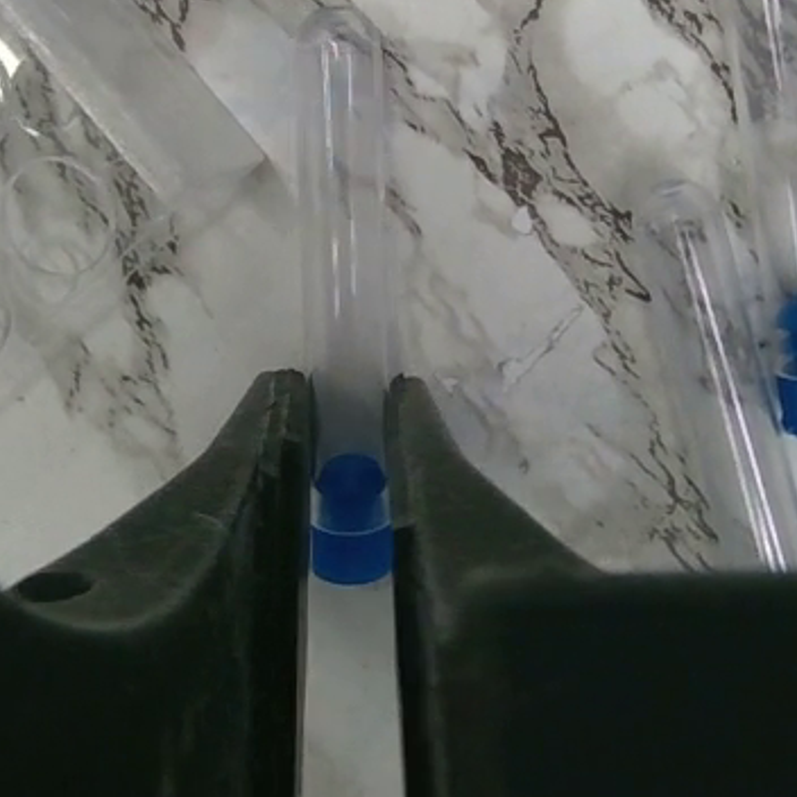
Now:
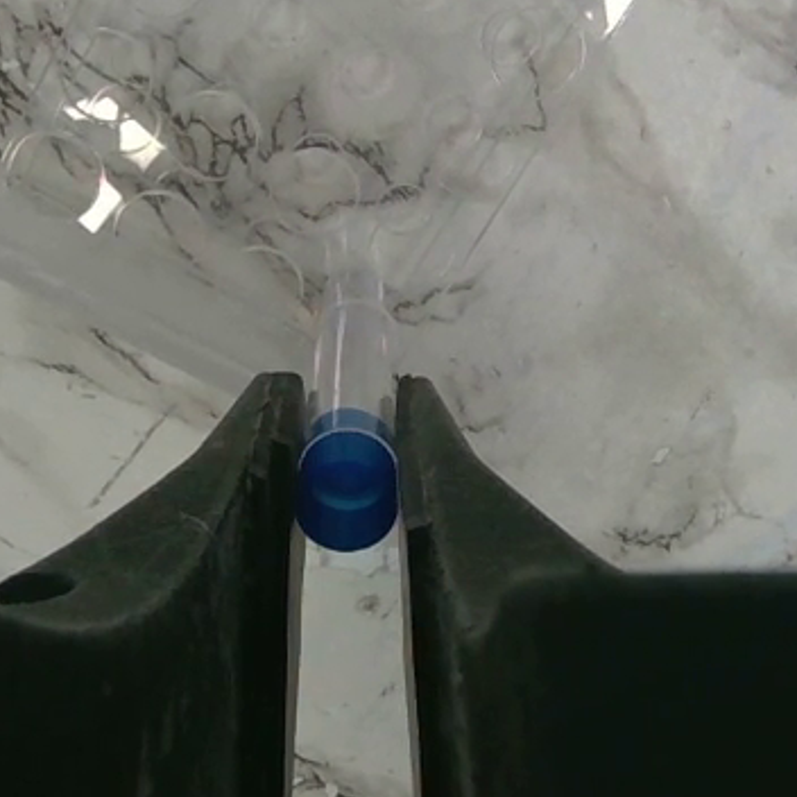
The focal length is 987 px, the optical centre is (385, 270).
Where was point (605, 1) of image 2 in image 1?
hidden
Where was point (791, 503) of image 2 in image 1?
out of view
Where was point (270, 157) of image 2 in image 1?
out of view
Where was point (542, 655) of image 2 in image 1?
on the gripper
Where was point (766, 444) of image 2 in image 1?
out of view
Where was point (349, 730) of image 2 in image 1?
out of view
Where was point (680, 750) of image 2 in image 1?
on the gripper
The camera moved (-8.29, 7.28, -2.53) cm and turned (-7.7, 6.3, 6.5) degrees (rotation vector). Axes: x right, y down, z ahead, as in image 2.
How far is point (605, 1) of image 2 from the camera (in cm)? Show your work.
Same point in image 1: hidden, so can't triangulate
Depth ≈ 18.5 cm
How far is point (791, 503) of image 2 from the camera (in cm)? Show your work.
Same point in image 1: out of view, so can't triangulate
Depth ≈ 22.3 cm
